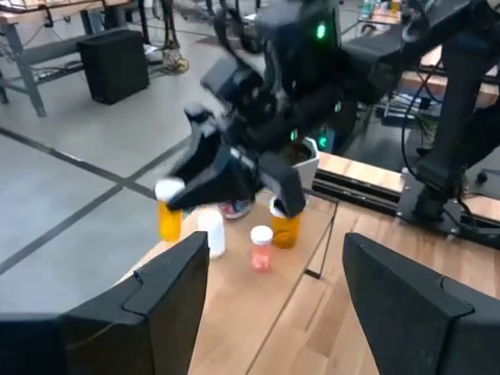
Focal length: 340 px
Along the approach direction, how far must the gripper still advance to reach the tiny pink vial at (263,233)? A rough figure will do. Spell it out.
twenty-eight centimetres
